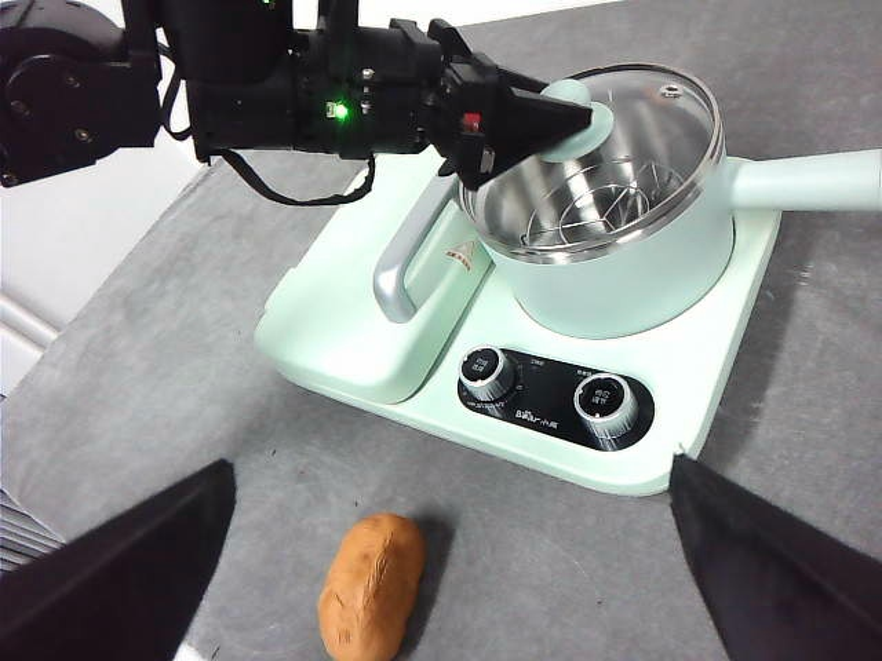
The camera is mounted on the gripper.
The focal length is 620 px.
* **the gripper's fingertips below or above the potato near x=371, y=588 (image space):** above
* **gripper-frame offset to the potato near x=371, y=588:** left 5 cm / down 21 cm / forward 19 cm
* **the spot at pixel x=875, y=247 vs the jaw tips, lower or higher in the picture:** higher
